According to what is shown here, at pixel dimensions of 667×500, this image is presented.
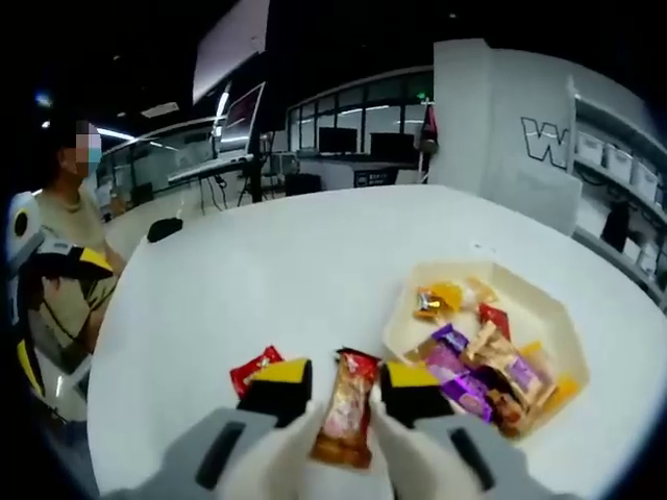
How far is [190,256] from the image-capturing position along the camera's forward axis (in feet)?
0.953

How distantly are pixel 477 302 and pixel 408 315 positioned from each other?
0.250ft

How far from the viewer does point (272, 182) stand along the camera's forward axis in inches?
161.03

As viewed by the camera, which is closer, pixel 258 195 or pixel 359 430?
pixel 359 430

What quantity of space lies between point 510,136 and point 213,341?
8.722 feet

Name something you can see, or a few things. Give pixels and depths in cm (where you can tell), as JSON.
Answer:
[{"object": "cream container", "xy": [549, 318]}, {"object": "wrapped snack bar", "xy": [344, 420], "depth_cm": 10.0}, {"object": "tabletop", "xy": [312, 272], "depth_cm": 26.7}, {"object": "red packet", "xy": [250, 367], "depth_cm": 13.5}]

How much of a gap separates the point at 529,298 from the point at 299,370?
25.2 cm

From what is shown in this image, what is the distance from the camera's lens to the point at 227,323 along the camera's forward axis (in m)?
0.183

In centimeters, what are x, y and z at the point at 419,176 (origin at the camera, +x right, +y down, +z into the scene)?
(89.7, -100.6, 233.0)

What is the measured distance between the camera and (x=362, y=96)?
3.171 m

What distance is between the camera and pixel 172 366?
5.07 inches

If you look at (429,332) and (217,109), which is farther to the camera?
(217,109)

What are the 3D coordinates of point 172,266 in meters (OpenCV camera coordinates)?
(-0.266, 0.007, 0.265)

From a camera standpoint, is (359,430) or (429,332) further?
(429,332)

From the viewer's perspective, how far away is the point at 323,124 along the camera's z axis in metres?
4.121

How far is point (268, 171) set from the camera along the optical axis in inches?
168.94

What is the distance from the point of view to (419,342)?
6.41 inches

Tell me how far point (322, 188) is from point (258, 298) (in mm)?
2346
